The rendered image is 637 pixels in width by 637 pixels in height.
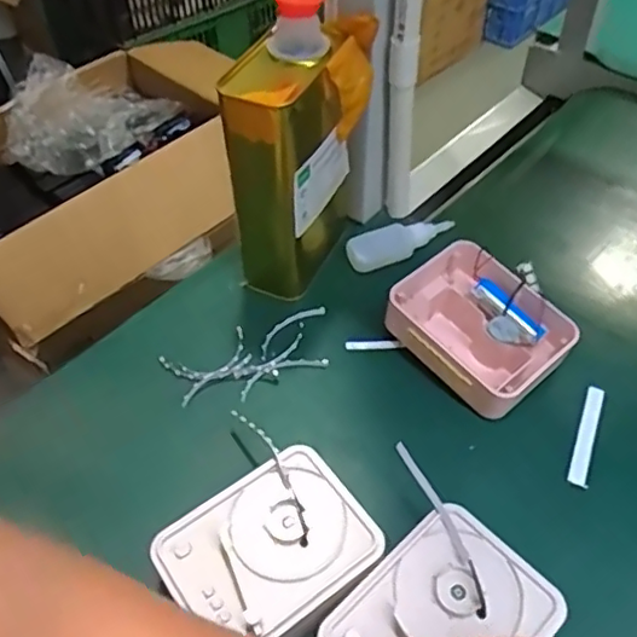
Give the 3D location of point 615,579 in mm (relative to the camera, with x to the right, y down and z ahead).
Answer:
(196, 172, 454)

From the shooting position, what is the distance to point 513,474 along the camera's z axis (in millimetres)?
500

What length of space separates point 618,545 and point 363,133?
37.5 centimetres

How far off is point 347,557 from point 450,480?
11.0cm

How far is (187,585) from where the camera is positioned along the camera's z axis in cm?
41.5

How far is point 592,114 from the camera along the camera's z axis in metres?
0.845

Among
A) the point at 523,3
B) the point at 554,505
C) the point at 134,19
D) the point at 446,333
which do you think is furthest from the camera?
the point at 523,3

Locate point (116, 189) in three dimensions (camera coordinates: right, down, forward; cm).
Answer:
(-38.0, -24.4, 127.6)

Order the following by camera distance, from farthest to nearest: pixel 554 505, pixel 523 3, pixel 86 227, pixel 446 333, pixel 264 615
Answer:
pixel 523 3, pixel 86 227, pixel 446 333, pixel 554 505, pixel 264 615

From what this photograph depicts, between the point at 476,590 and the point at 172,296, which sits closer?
the point at 476,590

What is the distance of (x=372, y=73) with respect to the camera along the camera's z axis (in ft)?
1.739

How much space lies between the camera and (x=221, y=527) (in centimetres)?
42.8

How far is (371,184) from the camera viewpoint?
640mm

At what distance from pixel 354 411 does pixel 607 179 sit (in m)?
0.499

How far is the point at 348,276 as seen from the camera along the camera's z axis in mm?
629

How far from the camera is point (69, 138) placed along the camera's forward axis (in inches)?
52.79

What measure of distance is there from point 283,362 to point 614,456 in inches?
10.34

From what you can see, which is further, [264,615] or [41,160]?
[41,160]

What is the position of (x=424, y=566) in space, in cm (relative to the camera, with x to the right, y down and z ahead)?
(6.5, 15.1, 41.9)

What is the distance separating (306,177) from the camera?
20.71 inches

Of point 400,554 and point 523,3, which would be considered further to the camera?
point 523,3

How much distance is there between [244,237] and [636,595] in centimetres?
39.2

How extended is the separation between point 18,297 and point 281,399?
0.895m
